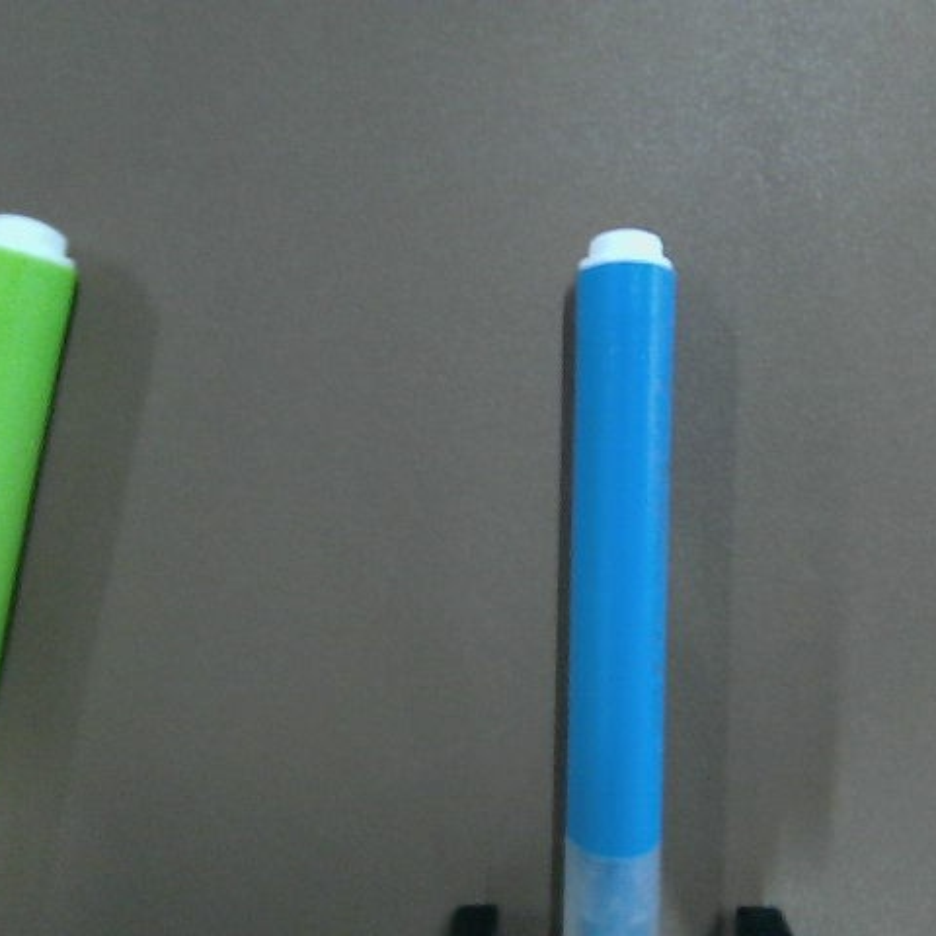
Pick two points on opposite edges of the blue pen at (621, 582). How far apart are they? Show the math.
Physical span ≈ 1.5 cm
Edge pixels: (572, 581), (666, 583)
Apparent span = sqrt((666 - 572)^2 + (583 - 581)^2) = 94 px
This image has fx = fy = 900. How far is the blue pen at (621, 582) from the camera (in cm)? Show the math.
Depth = focal length * physical span / apparent span = 900 * 1.5 / 94 = 14.4 cm
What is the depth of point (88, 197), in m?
0.153
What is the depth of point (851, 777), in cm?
15.2
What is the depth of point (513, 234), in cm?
15.3
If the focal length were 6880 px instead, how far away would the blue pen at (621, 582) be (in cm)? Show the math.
Depth = focal length * physical span / apparent span = 6880 * 1.5 / 94 = 109.8 cm
